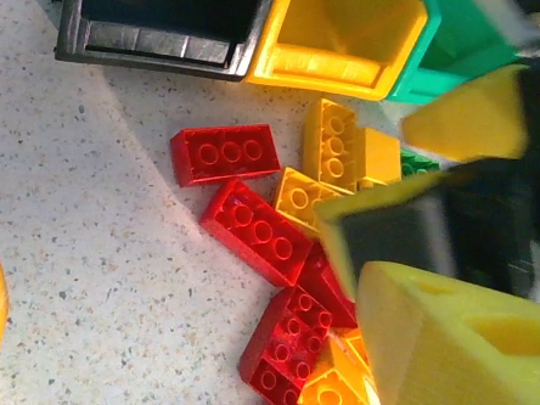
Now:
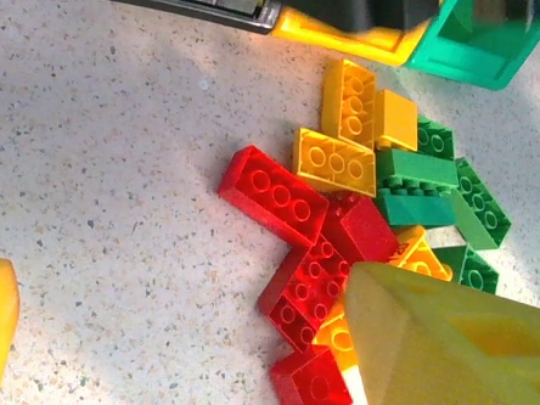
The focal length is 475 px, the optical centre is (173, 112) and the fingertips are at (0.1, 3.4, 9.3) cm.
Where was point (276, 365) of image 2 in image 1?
out of view
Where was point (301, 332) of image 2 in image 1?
[283, 396]
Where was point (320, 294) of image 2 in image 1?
[301, 352]
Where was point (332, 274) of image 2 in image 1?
[313, 326]
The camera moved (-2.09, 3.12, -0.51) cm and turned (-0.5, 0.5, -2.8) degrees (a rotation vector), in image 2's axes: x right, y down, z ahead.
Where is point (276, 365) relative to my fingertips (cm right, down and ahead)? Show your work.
Same point in image 1: out of view, so can't triangulate
Depth by eye ≈ 26.2 cm
Right of the camera = (x - centre x) * depth / focal length = (276 - 173) * 26.2 / 475 = 5.7 cm
Down from the camera = (y - centre y) * depth / focal length = (365 - 112) * 26.2 / 475 = 14.0 cm
Offset = (right, down, depth) - fingertips = (5.7, 14.0, 26.2) - (0.1, 3.4, 9.3) = (5.6, 10.6, 16.9) cm
Would closing now pinch that exact spot? no
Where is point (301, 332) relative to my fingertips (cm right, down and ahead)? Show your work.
Same point in image 1: (283, 396)
Lens distortion: small
Without the rotation = (283, 396) rotated by (0.5, -0.5, 2.8) degrees = (264, 395)
Parallax in y = 395 - 332 = 63 px
Pixels from centre = 395 - 112 = 283 px
Depth = (focal length * move down - pixels from centre * move ahead) / parallax = (475 * 3.12 - 283 * (-0.51)) / 63 = (1482 - (-144.33)) / 63 = 1626.33 / 63 = 25.8 cm
Right of the camera = (x - centre x) * depth / focal length = (301 - 173) * 25.8 / 475 = 7.0 cm
Down from the camera = (y - centre y) * depth / focal length = (332 - 112) * 25.8 / 475 = 11.9 cm
Offset = (right, down, depth) - fingertips = (7.0, 11.9, 25.8) - (0.1, 3.4, 9.3) = (6.9, 8.5, 16.5) cm
Would closing now pinch that exact spot? no
